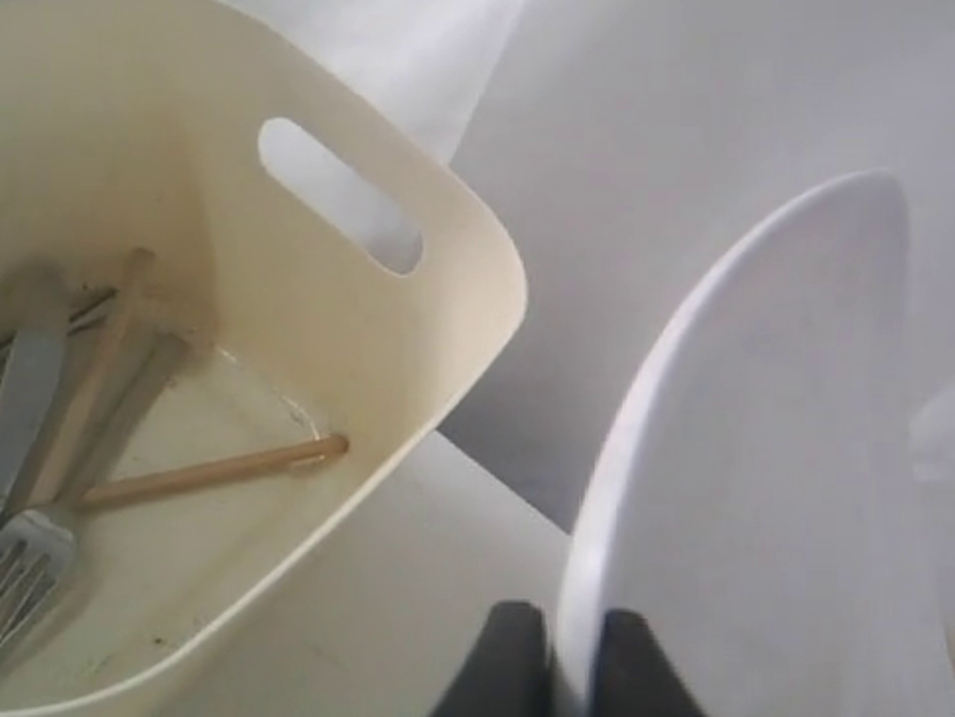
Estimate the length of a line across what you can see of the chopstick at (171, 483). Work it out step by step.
Actual span ≈ 11.1 cm
Endpoints: (74, 504), (350, 445)
Apparent span = sqrt((350 - 74)^2 + (504 - 445)^2) = 282 px
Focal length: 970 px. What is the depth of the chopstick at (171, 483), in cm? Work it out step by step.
Depth = focal length * actual span / apparent span = 970 * 11.1 / 282 = 38.2 cm
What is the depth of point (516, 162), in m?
0.430
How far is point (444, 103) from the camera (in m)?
0.430
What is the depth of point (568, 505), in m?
0.515
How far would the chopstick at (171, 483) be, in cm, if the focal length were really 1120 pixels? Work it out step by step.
Depth = focal length * actual span / apparent span = 1120 * 11.1 / 282 = 44.1 cm
